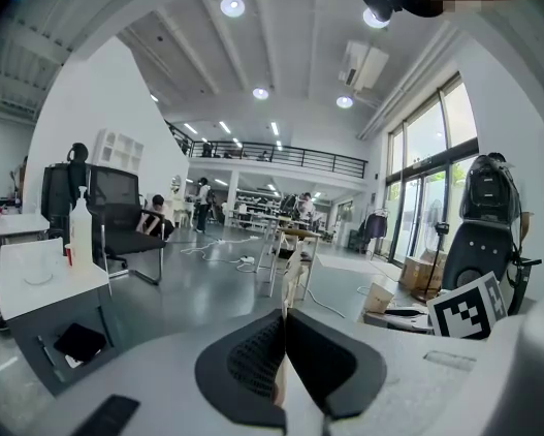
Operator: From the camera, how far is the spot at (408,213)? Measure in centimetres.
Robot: Around 309.5 cm
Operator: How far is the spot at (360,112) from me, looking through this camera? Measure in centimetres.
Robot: Around 473.2 cm
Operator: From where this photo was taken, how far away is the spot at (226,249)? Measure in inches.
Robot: Around 112.3 in
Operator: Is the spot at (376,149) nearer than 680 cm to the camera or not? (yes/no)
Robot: Yes
